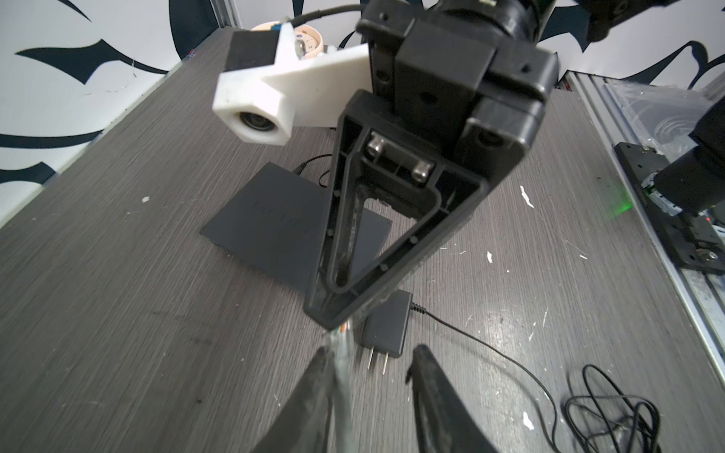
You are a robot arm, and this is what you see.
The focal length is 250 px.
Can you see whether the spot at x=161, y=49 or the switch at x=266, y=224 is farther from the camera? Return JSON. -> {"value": "spot at x=161, y=49"}
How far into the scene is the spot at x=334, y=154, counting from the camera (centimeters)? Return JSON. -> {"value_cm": 10.5}
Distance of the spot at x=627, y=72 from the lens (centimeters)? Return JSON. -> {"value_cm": 51.4}
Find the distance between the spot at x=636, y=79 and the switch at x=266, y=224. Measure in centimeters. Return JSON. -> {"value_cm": 75.3}
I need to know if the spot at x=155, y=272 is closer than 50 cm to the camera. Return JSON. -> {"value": true}
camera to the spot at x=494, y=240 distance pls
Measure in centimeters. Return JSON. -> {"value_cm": 29.7}
